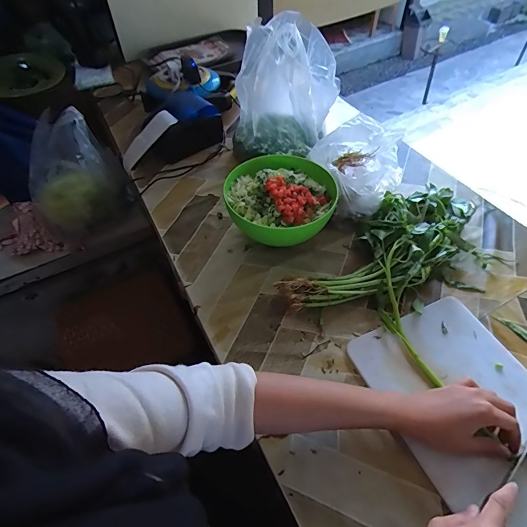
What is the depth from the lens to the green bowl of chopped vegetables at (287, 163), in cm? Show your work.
Edge pixels: (223, 199), (339, 199)
Actual span across the view ~ 20.0 cm
Apparent span = 339 - 223 = 116 px
Focal length ~ 350 px
Distance = focal length * actual span / apparent span = 350 * 20.0 / 116 = 60.3 cm
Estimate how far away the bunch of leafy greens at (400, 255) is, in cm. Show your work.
Edge pixels: (278, 291), (475, 209)
Actual span across the view ~ 34.5 cm
Apparent span = sqrt((475 - 278)**2 + (291 - 209)**2) = 213 px
Distance = focal length * actual span / apparent span = 350 * 34.5 / 213 = 56.7 cm
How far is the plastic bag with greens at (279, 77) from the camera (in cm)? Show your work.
Edge pixels: (285, 10), (285, 154)
Actual span across the view ~ 28.4 cm
Apparent span = 154 - 10 = 144 px
Distance = focal length * actual span / apparent span = 350 * 28.4 / 144 = 69.0 cm
